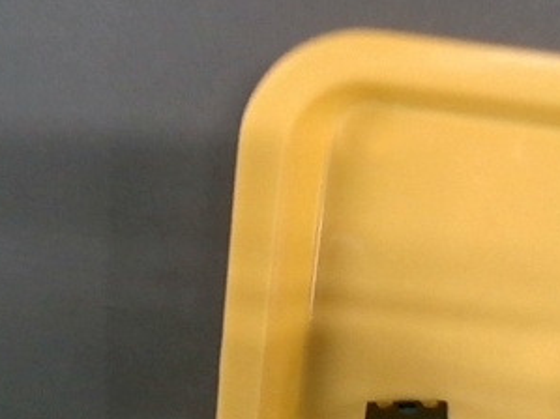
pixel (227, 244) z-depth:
26.2 centimetres
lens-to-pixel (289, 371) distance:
25.8 centimetres
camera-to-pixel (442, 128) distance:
23.6 centimetres
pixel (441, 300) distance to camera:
25.1 centimetres
